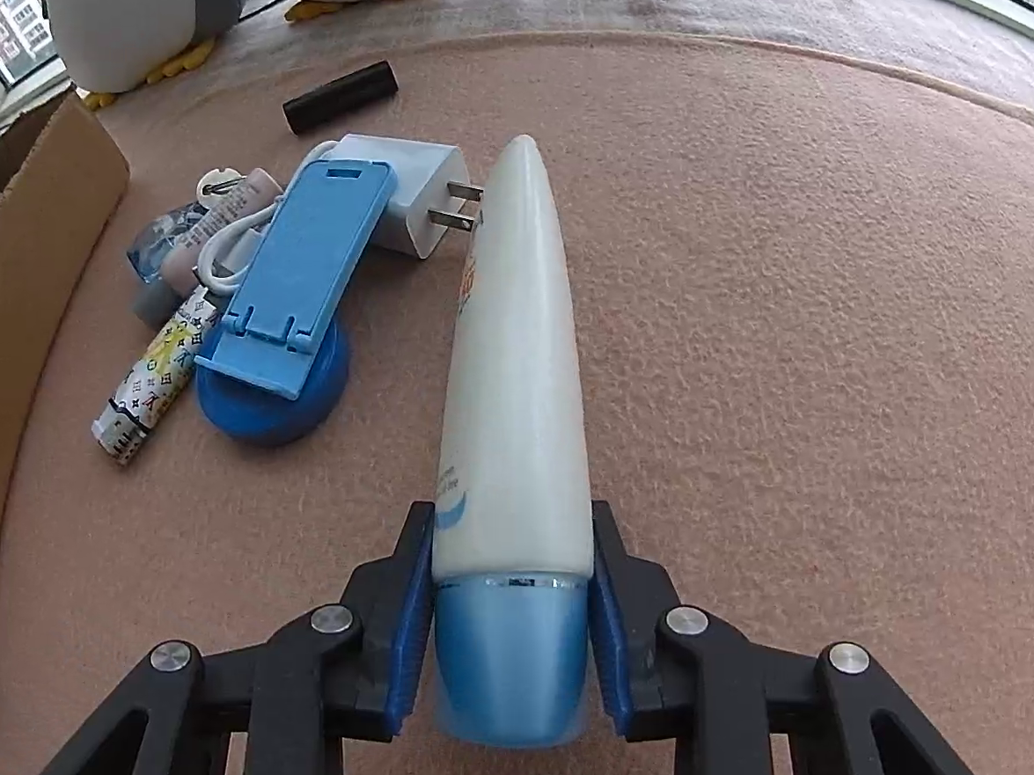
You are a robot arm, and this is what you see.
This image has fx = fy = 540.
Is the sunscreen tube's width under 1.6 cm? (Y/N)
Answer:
N
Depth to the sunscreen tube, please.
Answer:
11.1 cm
